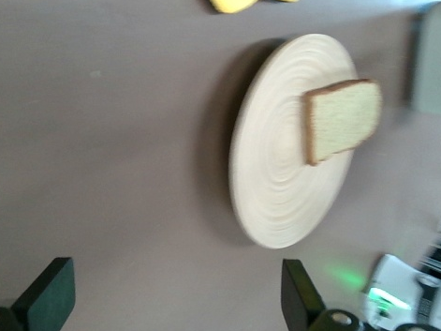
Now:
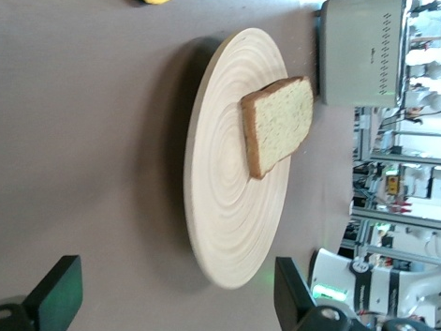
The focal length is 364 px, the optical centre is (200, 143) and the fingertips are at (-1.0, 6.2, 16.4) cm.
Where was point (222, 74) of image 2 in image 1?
[282, 71]
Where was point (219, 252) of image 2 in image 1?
[261, 217]
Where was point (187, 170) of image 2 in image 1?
[234, 142]
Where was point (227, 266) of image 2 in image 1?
[267, 230]
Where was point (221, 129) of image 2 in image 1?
[278, 116]
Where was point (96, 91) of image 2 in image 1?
[175, 75]
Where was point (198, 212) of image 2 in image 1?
[243, 179]
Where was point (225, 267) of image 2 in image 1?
[265, 230]
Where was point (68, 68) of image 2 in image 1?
[157, 58]
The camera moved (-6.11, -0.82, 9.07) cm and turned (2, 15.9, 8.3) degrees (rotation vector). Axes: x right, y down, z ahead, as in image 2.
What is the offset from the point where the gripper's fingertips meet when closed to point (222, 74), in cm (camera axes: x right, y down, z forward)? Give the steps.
In image 1: (282, 71)
Lens distortion: small
Without the rotation = (282, 71) rotated by (-2, -15.9, -8.3) degrees = (170, 82)
Parallax in x = 170 − 222 = -52 px
Pixels from centre = 170 − 200 = -30 px
Depth = (focal length × move right − pixels from centre × move ahead) ÷ parallax = (364 × (-6.11) − (-30) × 9.07) ÷ (-52) = (-2224.04 − (-272.1)) ÷ (-52) = -1951.94 ÷ (-52) = 37.5 cm
Right of the camera = (x − centre x) × depth ÷ focal length = (222 − 200) × 37.5 ÷ 364 = 2.3 cm
Down from the camera = (y − centre y) × depth ÷ focal length = (74 − 143) × 37.5 ÷ 364 = -7.1 cm
From the fingertips = (right, down, depth) − fingertips = (2.3, -7.1, 37.5) − (-1.0, 6.2, 16.4) = (3.3, -13.3, 21.1) cm
Would the fingertips close on that exact spot? no
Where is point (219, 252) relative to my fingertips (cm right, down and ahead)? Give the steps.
In image 1: (261, 217)
Lens distortion: small
Without the rotation = (261, 217) rotated by (-2, -15.9, -8.3) degrees = (171, 227)
Parallax in x = 171 − 219 = -48 px
Pixels from centre = 171 − 200 = -29 px
Depth = (focal length × move right − pixels from centre × move ahead) ÷ parallax = (364 × (-6.11) − (-29) × 9.07) ÷ (-48) = (-2224.04 − (-263.03)) ÷ (-48) = -1961.01 ÷ (-48) = 40.9 cm
Right of the camera = (x − centre x) × depth ÷ focal length = (219 − 200) × 40.9 ÷ 364 = 2.1 cm
Down from the camera = (y − centre y) × depth ÷ focal length = (252 − 143) × 40.9 ÷ 364 = 12.2 cm
From the fingertips = (right, down, depth) − fingertips = (2.1, 12.2, 40.9) − (-1.0, 6.2, 16.4) = (3.1, 6.0, 24.5) cm
Would the fingertips close on that exact spot? no
